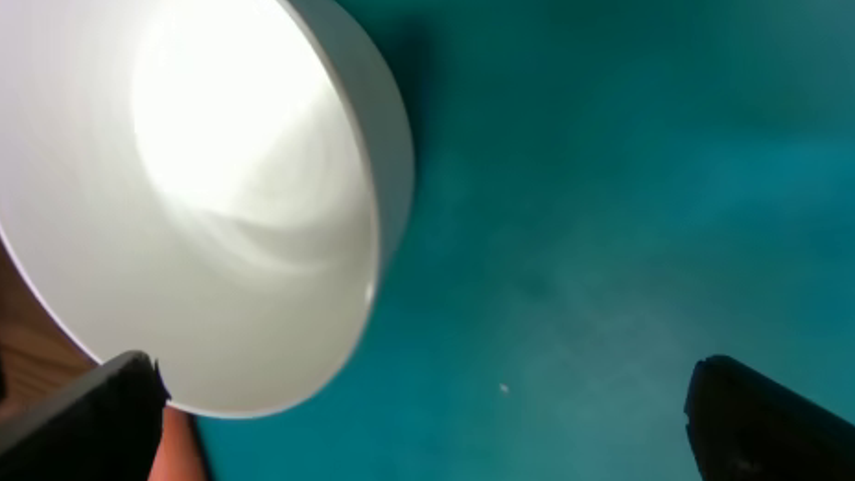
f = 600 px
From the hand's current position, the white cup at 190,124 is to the left.
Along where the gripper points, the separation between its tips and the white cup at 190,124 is 9.4 cm.
